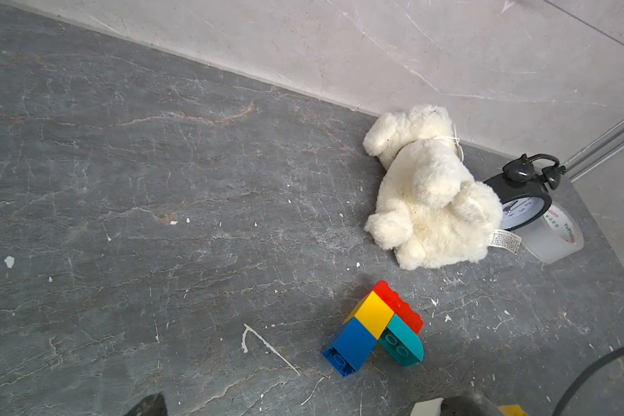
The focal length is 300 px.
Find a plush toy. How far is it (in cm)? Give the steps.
Position in the image: (435, 218)
Edges: (415, 107), (441, 266)
Size in pixels = √((441 − 415)² + (266 − 107)²) = 161 px
True size ≈ 21.0 cm
Depth = focal length × true size / size in pixels = 300 × 21.0 / 161 = 39.1 cm
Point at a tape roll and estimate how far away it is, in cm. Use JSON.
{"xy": [551, 237], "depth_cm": 48.3}
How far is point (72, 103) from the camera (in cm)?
34.4
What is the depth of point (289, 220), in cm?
37.1
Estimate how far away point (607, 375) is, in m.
0.436
